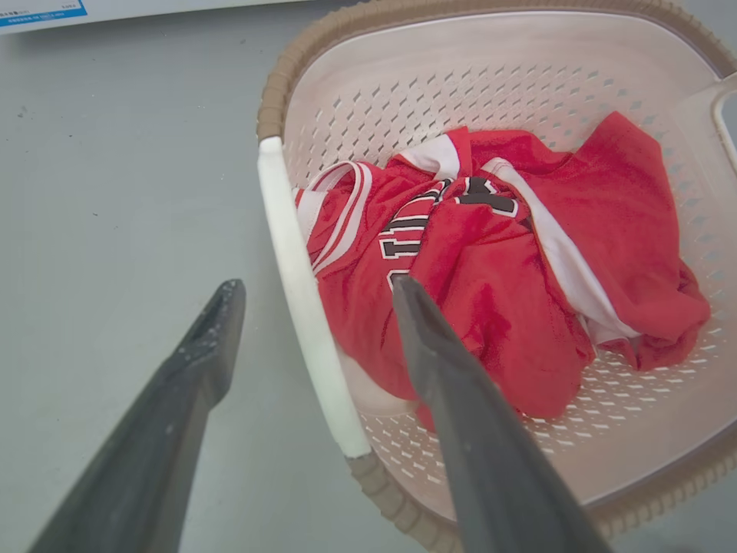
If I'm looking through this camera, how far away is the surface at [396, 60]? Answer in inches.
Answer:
The surface at [396, 60] sits about 8in away.
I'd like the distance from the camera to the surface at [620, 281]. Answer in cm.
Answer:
It's about 27cm away.
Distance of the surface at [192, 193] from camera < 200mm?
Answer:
no
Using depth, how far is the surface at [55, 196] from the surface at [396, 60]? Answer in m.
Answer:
It's about 0.27m.
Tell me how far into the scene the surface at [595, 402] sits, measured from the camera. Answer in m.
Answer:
Somewhere near 0.25m.
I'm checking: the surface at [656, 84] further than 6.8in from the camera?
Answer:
yes
